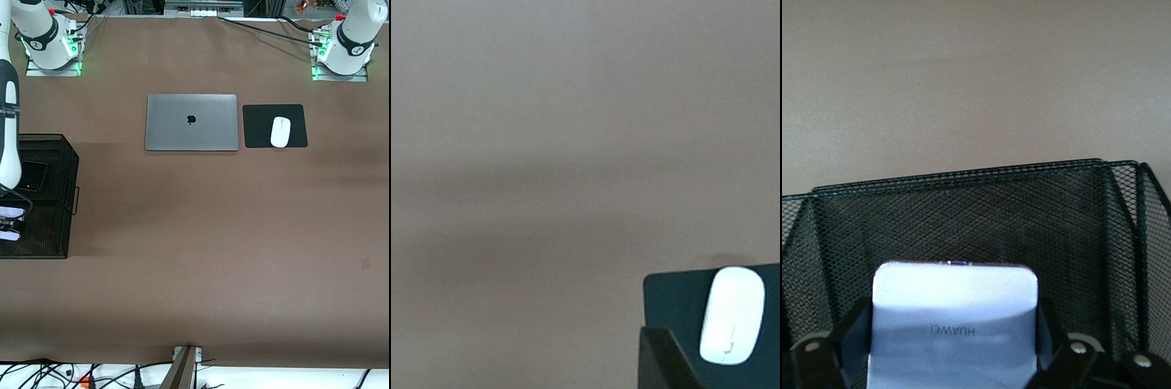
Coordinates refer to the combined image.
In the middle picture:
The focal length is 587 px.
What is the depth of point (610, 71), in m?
0.602
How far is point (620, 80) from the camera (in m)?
0.604
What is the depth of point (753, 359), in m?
0.646
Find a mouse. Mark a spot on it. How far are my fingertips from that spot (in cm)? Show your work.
Where the fingertips would meet: at (467, 340), depth ≈ 16.4 cm
Mouse: at (734, 314), depth ≈ 62.4 cm
Ahead = object depth - fingertip depth = 62.4 - 16.4 = 46.0 cm
Right of the fingertips ≈ 25.7 cm
Down from the fingertips ≈ 14.7 cm
Straight-line distance = sqrt(ahead^2 + right^2 + down^2) = sqrt(46.0^2 + 25.7^2 + 14.7^2) = 54.7 cm
